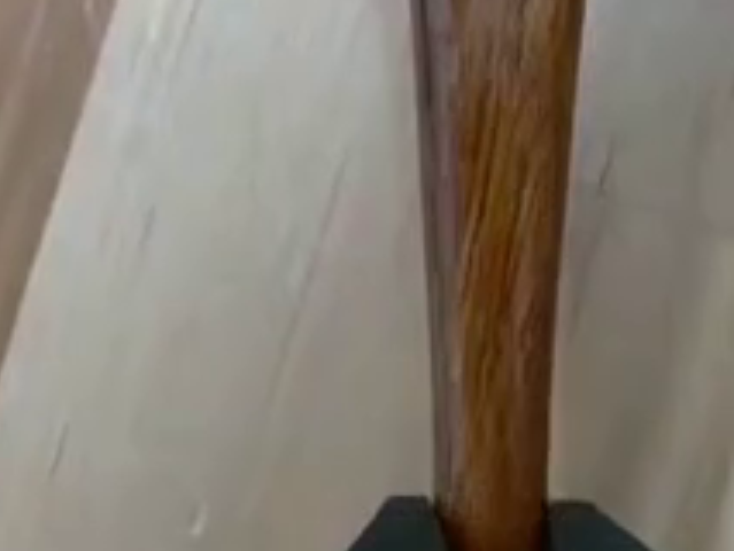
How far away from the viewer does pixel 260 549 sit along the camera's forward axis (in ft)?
0.393

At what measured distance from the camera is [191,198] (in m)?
0.122

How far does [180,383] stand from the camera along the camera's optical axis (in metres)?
0.121

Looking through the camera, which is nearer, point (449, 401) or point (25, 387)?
point (449, 401)

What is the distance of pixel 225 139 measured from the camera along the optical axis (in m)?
0.122

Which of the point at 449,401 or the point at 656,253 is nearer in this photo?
the point at 449,401

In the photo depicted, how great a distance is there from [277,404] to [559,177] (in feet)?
0.132

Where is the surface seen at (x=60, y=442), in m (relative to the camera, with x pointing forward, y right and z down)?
(0.120, -0.033, 0.018)

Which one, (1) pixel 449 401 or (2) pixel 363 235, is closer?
(1) pixel 449 401

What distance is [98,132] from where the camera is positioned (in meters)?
0.122

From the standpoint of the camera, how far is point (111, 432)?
0.120m

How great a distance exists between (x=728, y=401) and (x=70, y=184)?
0.246 feet

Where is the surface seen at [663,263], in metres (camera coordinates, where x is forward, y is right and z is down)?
(0.121, 0.032, -0.001)

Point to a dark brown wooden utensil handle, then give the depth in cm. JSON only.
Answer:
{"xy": [501, 129], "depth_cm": 10.1}

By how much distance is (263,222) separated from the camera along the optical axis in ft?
0.400

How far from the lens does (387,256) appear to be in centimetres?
12.2

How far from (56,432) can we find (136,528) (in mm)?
14
